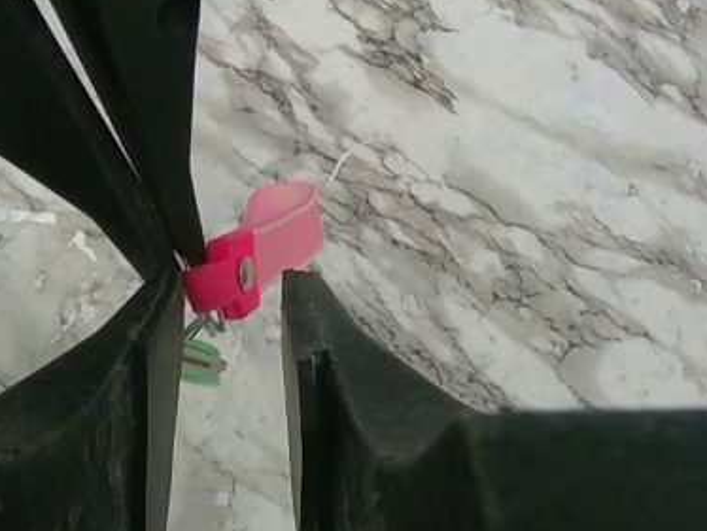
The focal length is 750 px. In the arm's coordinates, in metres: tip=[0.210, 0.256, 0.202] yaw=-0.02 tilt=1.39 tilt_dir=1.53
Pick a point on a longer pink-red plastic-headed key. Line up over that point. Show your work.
Longer pink-red plastic-headed key: at (282, 235)
Going straight down, the gripper lands at: (227, 309)
Gap right in the image ≈ 0.014 m
Gap up in the image ≈ 0.026 m
Image right, in the arm's axes = (cos(yaw), sin(yaw)) = (cos(-0.02), sin(-0.02)) = (1.000, -0.020)
Image up, in the arm's axes = (-sin(yaw), cos(yaw)) = (0.020, 1.000)
Move = gap right * image right + gap up * image up = 0.014 * (1.000, -0.020) + 0.026 * (0.020, 1.000) = (0.015, 0.026) m
New position = tip + move = (0.210, 0.256) + (0.015, 0.026) = (0.225, 0.282) m
Length of the move = sqrt(0.015^2 + 0.026^2) = 0.030 m
Lined up before moving (within 0.02 m)? 0.030 >= 0.02, so no
